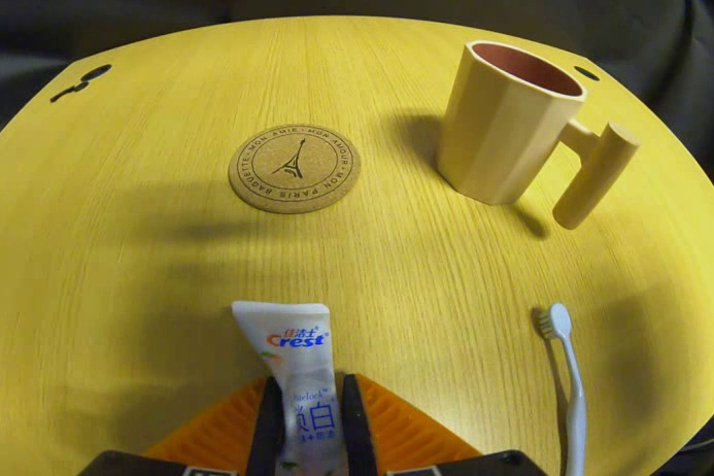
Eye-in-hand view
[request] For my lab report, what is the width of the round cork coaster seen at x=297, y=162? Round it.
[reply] 9 cm.
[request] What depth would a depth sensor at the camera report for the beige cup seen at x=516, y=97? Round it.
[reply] 13 cm.
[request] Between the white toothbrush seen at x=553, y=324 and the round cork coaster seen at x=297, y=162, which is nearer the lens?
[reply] The white toothbrush.
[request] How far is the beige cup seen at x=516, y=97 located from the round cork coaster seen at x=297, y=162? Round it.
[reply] 15 cm.
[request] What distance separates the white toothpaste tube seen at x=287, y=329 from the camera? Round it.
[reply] 13 cm.
